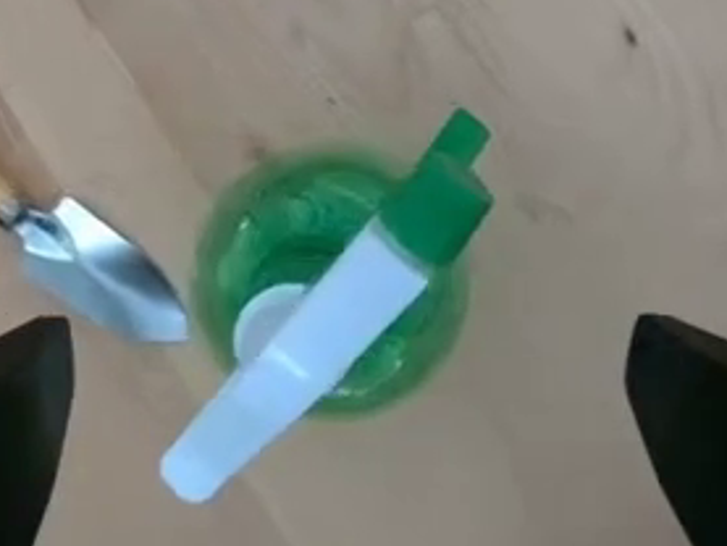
[request] How far from the camera would you say the green spray bottle at pixel (326,305) is (cm)?
[reply] 16.7cm.
[request] So how far away from us is the spot at pixel (547,305) in this picture (cm)?
[reply] 31.3cm.
[request] Could you work out the distance between the green spray bottle at pixel (326,305) and the spot at pixel (507,471) (cm)?
[reply] 18.3cm.
[request] Please tell me the depth of the spot at pixel (216,22) as seen from the camera. In cm, please.
[reply] 30.0cm.
[request] How far is the spot at pixel (98,368) from where the picture was taken (cm)?
[reply] 33.0cm.
